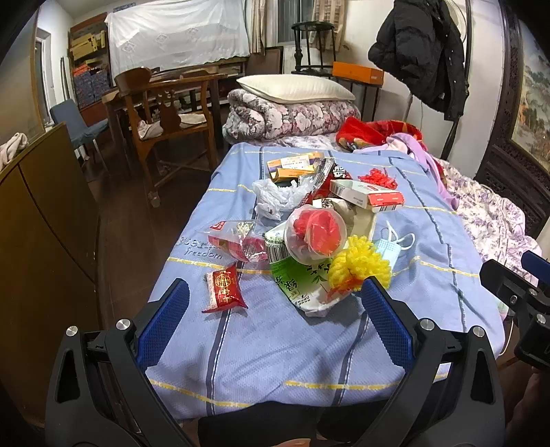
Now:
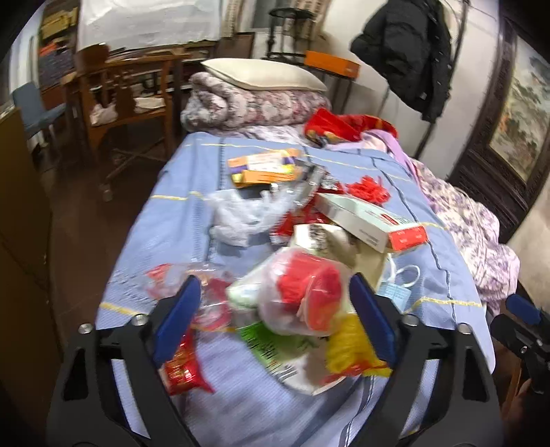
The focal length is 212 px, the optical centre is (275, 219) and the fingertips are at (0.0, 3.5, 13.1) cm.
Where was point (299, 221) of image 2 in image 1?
[316, 198]
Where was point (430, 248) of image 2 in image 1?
[435, 226]
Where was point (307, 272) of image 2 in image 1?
[309, 214]
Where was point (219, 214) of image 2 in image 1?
[260, 194]
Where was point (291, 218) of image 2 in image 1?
[311, 198]
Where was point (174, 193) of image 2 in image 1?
[226, 187]
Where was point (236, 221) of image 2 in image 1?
[272, 199]
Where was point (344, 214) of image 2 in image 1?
[345, 190]
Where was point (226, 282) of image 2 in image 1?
[264, 239]
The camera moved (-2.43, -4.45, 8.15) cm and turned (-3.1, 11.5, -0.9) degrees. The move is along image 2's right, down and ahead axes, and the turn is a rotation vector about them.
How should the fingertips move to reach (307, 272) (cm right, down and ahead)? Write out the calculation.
Same point in image 1: (309, 214)
Lens distortion: small
With the camera's turn undone = (309, 214) rotated by (3.1, -11.5, 0.9) degrees = (266, 203)
Disparity in y = 203 - 272 = -69 px
Pixels from centre = 203 - 219 = -16 px
Depth = (focal length * move down - pixels from centre * move ahead) / disparity = (212 * (-4.45) - (-16) * 8.15) / (-69) = (-943.4 - (-130.4)) / (-69) = -813 / (-69) = 11.8 cm
Right of the camera = (x - centre x) * depth / focal length = (307 - 275) * 11.8 / 212 = 1.8 cm
Down from the camera = (y - centre y) * depth / focal length = (272 - 219) * 11.8 / 212 = 3.0 cm
Offset = (right, down, depth) - fingertips = (1.8, 3.0, 11.8) - (0.0, 3.5, 13.1) = (1.8, -0.5, -1.3) cm
If I closed now, would that point be between the fingertips? yes
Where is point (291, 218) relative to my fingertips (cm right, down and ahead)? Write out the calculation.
Same point in image 1: (311, 198)
Lens distortion: small
With the camera's turn undone = (311, 198) rotated by (3.1, -11.5, 0.9) degrees = (269, 187)
Disparity in y = 187 - 218 = -31 px
Pixels from centre = 187 - 219 = -32 px
Depth = (focal length * move down - pixels from centre * move ahead) / disparity = (212 * (-4.45) - (-32) * 8.15) / (-31) = (-943.4 - (-260.8)) / (-31) = -682.6 / (-31) = 22.0 cm
Right of the camera = (x - centre x) * depth / focal length = (291 - 275) * 22.0 / 212 = 1.7 cm
Down from the camera = (y - centre y) * depth / focal length = (218 - 219) * 22.0 / 212 = -0.1 cm
Offset = (right, down, depth) - fingertips = (1.7, -0.1, 22.0) - (0.0, 3.5, 13.1) = (1.7, -3.6, 8.9) cm
If I closed now, would that point be between the fingertips? no
